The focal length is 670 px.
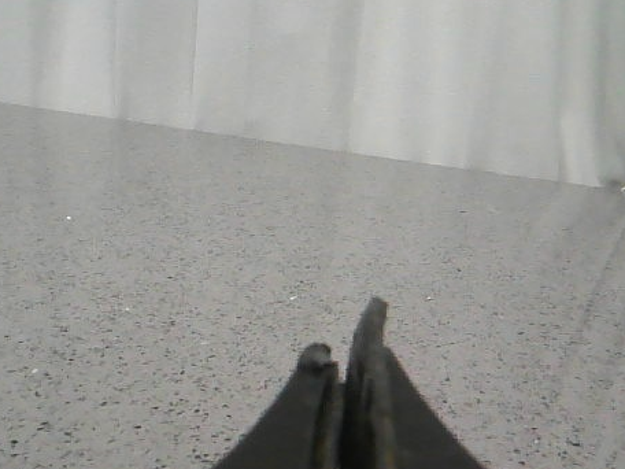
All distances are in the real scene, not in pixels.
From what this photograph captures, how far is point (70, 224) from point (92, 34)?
37.7cm

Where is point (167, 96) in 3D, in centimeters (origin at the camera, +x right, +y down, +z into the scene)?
(-16.5, -15.8, 78.5)

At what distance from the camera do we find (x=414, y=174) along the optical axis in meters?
0.720

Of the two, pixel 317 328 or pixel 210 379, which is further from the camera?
pixel 317 328

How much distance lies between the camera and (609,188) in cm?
76.3

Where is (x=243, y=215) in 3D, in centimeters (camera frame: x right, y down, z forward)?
(-5.4, -1.4, 52.9)

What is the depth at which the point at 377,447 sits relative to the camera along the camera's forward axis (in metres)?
0.085

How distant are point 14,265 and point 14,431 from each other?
161 mm

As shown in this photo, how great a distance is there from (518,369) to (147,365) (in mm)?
184

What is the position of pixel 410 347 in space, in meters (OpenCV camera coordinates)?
(0.052, 0.060, 0.351)

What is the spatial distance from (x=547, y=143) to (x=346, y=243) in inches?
14.92

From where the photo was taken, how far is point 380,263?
0.462 meters

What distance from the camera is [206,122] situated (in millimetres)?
791

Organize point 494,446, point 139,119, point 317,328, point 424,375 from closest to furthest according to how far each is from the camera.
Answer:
point 494,446, point 424,375, point 317,328, point 139,119

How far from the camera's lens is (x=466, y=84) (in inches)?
29.38

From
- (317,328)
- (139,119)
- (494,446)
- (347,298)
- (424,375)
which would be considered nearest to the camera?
(494,446)

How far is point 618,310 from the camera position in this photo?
42.8 cm

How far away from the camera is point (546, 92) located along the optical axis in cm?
73.9

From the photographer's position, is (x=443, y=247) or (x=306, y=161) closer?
(x=443, y=247)

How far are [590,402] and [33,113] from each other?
681mm

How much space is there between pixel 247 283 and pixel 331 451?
321 millimetres

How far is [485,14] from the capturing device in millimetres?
718

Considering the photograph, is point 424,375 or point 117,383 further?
point 424,375
